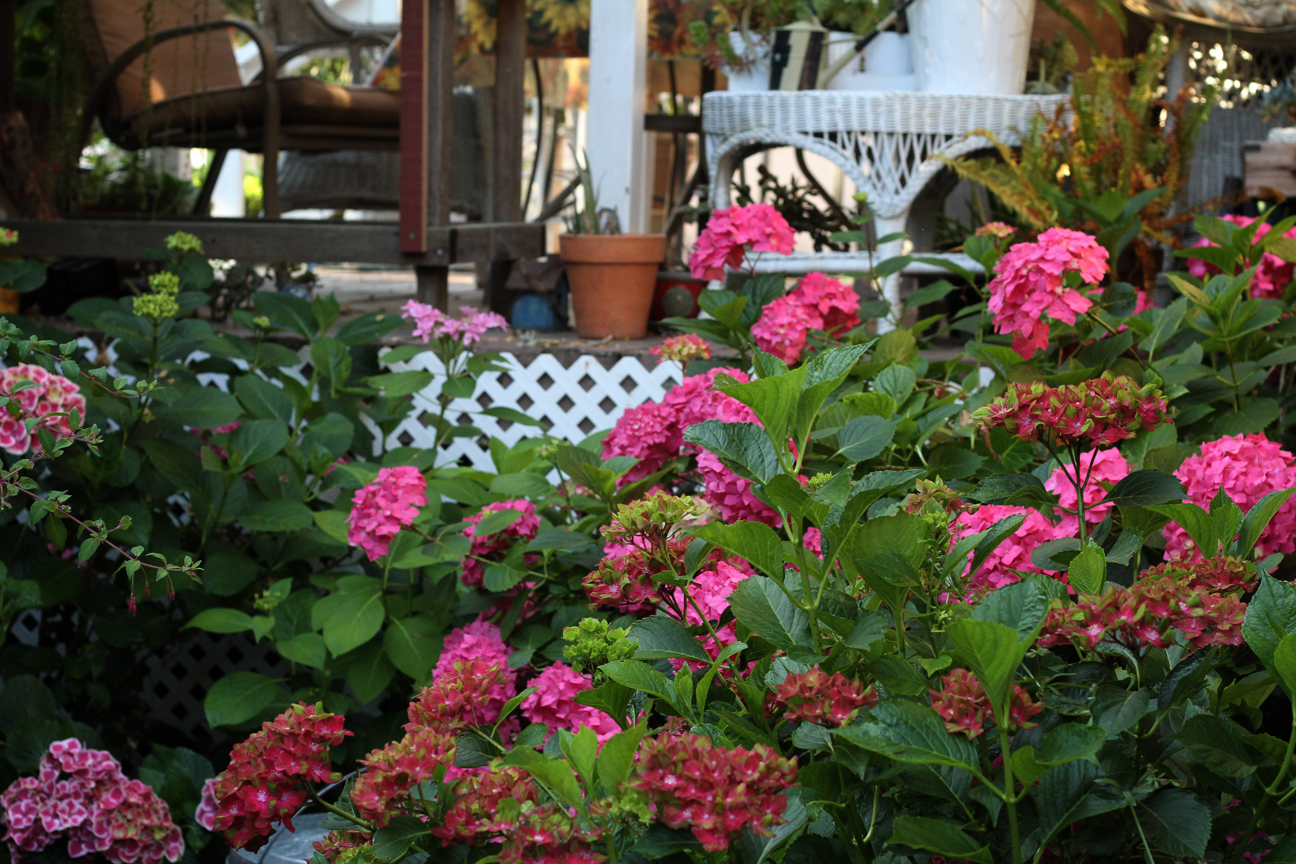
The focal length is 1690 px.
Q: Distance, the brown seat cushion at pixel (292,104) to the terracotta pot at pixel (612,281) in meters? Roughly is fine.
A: 1.1 meters
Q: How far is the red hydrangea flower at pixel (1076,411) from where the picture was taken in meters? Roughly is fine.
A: 1.5 meters
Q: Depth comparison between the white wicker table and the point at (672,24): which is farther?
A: the point at (672,24)
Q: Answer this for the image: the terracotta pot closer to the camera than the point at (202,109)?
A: yep
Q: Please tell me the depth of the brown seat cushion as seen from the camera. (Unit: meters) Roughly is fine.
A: 3.7 meters
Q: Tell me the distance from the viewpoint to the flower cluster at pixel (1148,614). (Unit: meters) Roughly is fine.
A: 1.4 meters
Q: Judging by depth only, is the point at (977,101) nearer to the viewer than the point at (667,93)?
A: yep
